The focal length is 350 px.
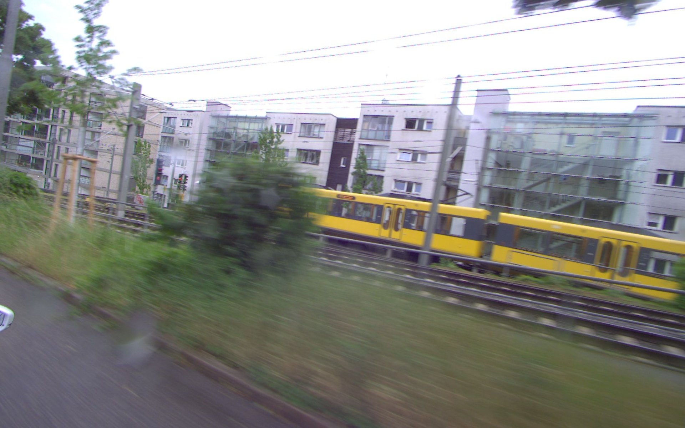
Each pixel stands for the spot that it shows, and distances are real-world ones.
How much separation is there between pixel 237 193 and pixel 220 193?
15.7 inches

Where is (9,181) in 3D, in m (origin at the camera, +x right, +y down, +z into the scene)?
(-8.72, -1.07, 9.19)

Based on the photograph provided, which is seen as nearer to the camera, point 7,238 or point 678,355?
point 678,355

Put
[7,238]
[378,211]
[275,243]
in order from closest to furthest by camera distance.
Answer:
[275,243]
[7,238]
[378,211]

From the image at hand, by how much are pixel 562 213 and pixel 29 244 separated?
103 feet

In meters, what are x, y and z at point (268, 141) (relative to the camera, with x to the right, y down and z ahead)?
(-8.76, -9.13, 40.56)

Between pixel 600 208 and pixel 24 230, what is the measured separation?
3200cm

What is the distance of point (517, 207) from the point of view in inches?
1020

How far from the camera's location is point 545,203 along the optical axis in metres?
28.2

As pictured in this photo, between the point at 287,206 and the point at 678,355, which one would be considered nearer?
the point at 287,206

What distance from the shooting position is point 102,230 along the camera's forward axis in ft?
20.9

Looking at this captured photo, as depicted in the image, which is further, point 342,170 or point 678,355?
point 342,170

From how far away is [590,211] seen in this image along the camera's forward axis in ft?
87.3

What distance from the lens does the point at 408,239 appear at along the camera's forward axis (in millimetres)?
21266

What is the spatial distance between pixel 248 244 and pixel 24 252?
15.0 ft

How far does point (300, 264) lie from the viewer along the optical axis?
4.27 metres

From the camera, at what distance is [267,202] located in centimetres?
425

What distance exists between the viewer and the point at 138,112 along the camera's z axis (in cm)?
1849

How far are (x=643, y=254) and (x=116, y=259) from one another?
64.2 ft

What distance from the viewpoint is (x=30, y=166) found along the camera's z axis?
6548cm

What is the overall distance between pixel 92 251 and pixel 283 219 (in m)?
3.93

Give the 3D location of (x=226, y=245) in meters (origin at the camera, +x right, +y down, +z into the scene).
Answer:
(-1.53, 0.28, 4.59)

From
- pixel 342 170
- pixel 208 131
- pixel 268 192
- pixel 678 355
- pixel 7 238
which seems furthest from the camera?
pixel 208 131
